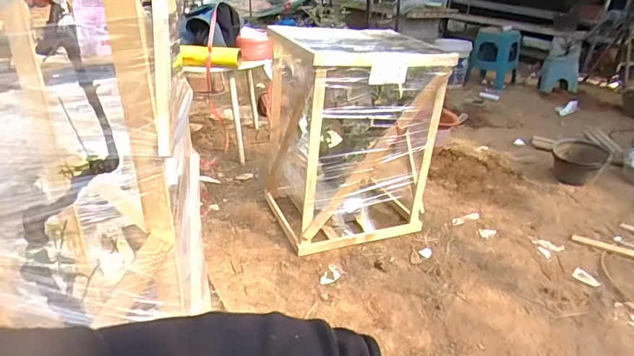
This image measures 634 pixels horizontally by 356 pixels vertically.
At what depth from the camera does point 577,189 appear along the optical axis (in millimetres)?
2160

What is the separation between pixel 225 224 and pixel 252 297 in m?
0.421

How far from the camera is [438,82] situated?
155.3cm

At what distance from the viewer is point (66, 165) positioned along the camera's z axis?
0.708 meters

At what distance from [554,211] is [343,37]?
1196mm

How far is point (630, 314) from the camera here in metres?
1.430

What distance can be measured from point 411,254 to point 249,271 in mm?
584

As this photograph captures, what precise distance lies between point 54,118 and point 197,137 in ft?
6.150

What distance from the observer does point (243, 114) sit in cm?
276.5

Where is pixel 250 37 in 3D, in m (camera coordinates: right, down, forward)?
(-0.328, -0.695, 2.223)

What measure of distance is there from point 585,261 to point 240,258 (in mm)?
1275

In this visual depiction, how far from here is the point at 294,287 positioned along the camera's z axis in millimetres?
1438

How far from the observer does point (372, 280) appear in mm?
1493

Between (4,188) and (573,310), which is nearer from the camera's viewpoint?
(4,188)

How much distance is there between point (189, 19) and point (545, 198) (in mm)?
1877

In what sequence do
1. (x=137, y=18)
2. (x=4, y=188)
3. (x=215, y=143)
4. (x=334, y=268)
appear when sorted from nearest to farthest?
(x=137, y=18)
(x=4, y=188)
(x=334, y=268)
(x=215, y=143)

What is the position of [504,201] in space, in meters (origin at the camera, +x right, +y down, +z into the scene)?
(0.847, 0.105, 2.043)

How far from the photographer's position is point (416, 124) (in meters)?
1.692

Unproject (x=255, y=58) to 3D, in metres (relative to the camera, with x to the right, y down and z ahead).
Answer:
(-0.314, -0.612, 2.299)

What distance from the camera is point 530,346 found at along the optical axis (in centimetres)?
131.2

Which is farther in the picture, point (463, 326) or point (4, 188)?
point (463, 326)

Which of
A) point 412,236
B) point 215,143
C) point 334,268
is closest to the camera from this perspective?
point 334,268

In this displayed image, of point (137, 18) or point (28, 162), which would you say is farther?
point (28, 162)
